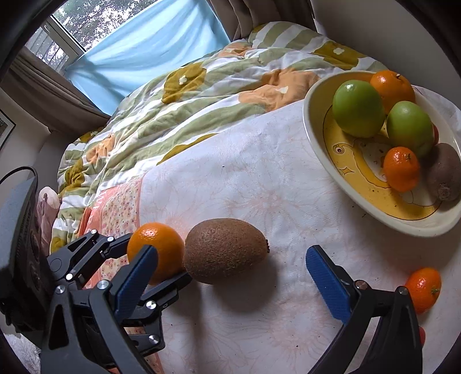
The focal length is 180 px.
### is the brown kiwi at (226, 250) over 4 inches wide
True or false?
false

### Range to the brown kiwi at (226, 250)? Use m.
The camera is 0.108 meters from the brown kiwi at (226, 250).

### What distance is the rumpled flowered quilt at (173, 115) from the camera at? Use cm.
It's roughly 58.5 centimeters from the lens.

